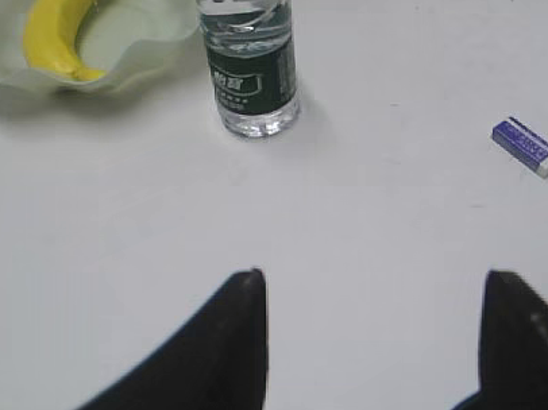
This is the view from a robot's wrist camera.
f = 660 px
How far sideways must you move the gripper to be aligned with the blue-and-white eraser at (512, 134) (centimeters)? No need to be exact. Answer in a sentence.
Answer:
It's 10 cm to the right.
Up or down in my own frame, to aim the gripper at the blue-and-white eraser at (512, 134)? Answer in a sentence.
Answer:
It's down in the gripper's frame.
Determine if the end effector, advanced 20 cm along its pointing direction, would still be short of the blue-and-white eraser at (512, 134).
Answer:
yes
